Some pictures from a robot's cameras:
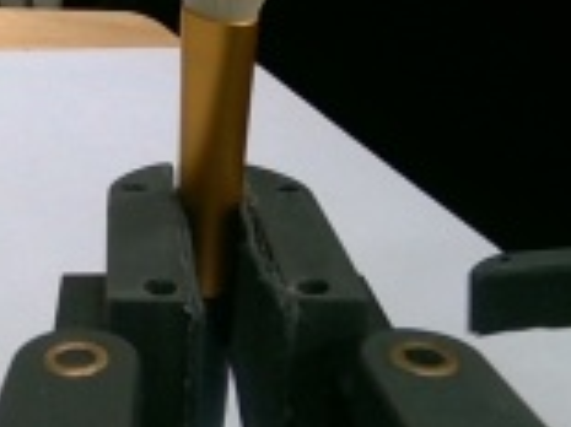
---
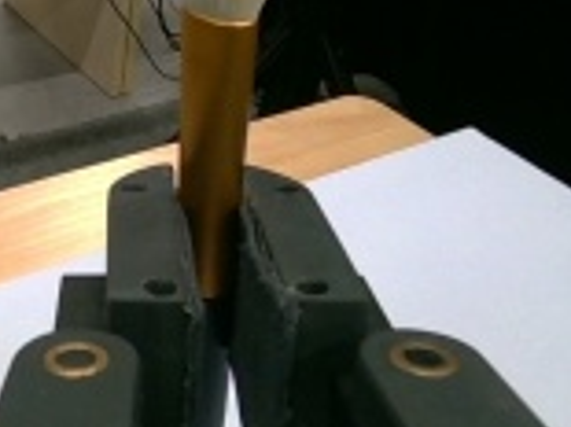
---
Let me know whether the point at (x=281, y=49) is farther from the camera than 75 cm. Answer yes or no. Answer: Yes.
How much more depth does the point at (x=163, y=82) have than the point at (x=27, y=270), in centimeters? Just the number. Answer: 143.6
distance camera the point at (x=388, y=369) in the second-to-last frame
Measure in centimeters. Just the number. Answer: 7.3
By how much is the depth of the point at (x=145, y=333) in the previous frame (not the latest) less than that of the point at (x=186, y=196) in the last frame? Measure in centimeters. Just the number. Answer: 2.3
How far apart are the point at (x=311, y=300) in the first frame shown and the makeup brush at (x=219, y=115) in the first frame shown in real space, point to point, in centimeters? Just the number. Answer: 2.6
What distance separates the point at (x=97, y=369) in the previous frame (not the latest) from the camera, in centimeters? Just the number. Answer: 6.9
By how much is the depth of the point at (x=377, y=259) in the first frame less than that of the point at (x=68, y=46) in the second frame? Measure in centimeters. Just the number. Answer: 142.0
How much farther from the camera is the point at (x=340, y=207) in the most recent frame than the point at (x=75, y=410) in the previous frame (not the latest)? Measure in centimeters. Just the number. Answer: 45.1
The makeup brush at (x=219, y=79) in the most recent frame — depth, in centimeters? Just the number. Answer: 9.1
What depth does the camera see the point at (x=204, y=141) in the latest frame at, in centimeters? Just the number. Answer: 9.5
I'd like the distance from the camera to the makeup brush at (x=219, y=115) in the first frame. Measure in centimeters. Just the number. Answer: 9.4
